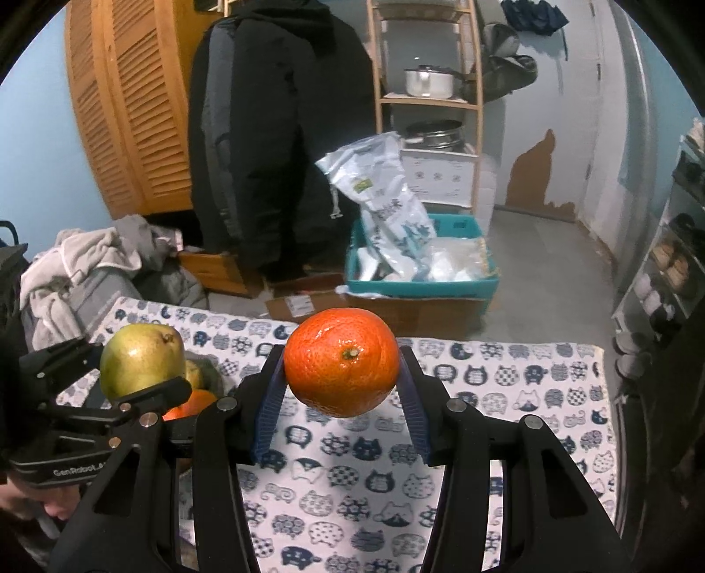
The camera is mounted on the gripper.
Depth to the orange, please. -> approx. 9cm
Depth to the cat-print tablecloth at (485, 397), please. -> approx. 35cm
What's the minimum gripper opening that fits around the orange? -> approx. 4cm
